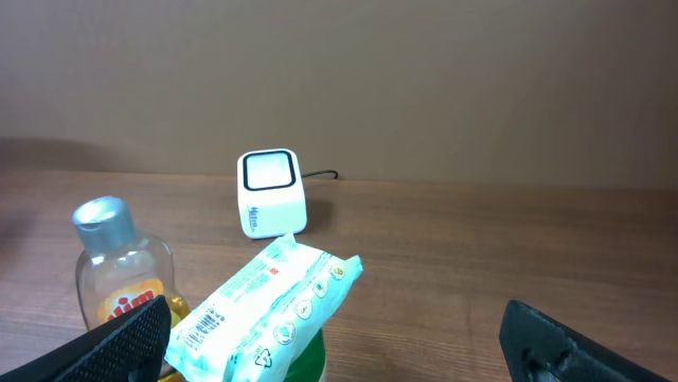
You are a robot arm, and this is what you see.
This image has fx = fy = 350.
### Is the pale green plastic packet at [246, 333] on the gripper's right or left side? Answer in a sentence.
Pretty sure it's left.

### vertical offset, wrist-cam image, gripper line to the pale green plastic packet at [246, 333]
Measure in centimeters. Answer in a sentence.
The pale green plastic packet at [246, 333] is 7.6cm down.

### What advance is still needed to bring the fingertips level with the pale green plastic packet at [246, 333] in centimeters? Tell me briefly.
6.4cm forward.

